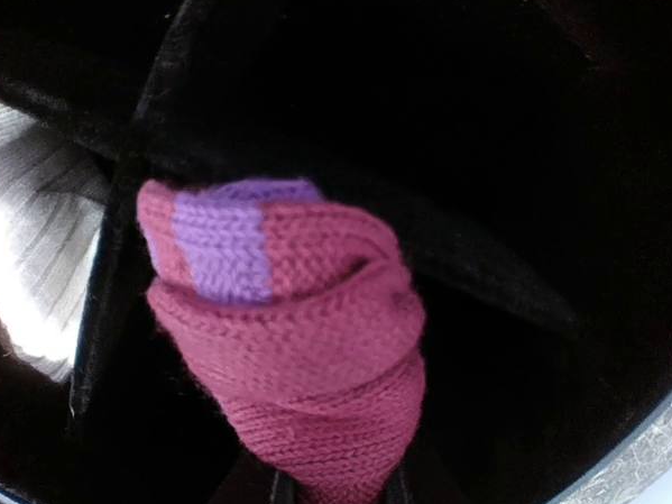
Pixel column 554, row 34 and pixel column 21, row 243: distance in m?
~0.140 metres

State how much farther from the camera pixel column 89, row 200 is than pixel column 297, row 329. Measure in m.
~0.034 metres

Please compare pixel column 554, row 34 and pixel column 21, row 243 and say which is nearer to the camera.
pixel column 21, row 243

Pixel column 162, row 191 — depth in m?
~0.044 metres

